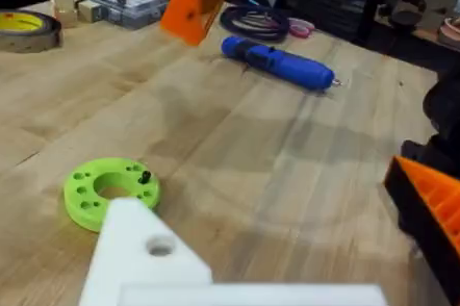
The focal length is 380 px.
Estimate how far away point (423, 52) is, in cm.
155.1
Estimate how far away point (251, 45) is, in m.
0.671
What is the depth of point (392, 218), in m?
0.429
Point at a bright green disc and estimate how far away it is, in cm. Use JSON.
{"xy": [106, 174], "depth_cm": 37.1}
